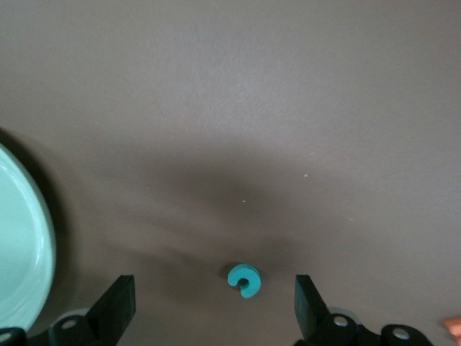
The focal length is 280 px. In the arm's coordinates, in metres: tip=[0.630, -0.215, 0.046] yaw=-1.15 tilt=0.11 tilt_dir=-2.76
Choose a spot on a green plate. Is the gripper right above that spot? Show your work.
Green plate: pixel (27, 248)
Spot straight below the gripper: (219, 243)
Error right in the image ≈ -0.143 m
Error up in the image ≈ 0.003 m
Image right, in the arm's axes = (cos(yaw), sin(yaw)) = (cos(-1.15), sin(-1.15)) = (0.408, -0.913)
Image up, in the arm's axes = (-sin(yaw), cos(yaw)) = (0.913, 0.408)
Move = error right · image right + error up · image up = -0.143 · (0.408, -0.913) + 0.003 · (0.913, 0.408) = (-0.056, 0.132) m
New position = tip + move = (0.630, -0.215) + (-0.056, 0.132) = (0.574, -0.083) m
Distance to move = √((-0.056)² + 0.132²) = 0.143 m
Lined up (within 0.02 m)? 0.143 ≥ 0.02, so no
